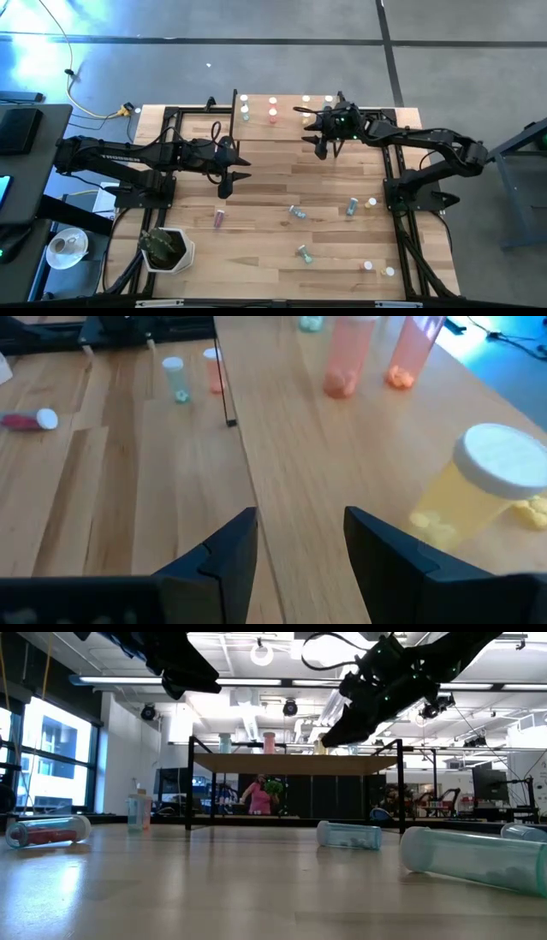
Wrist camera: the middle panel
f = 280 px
Operator: Please give the horizontal and the vertical move that line up the jaws with the yellow bottle at (478,492). Answer in cm. Positive means right and down.
Robot: (5.5, -1.7)
Operator: At what distance from the camera does the yellow bottle at (478,492) appear in cm?
Robot: 9.0
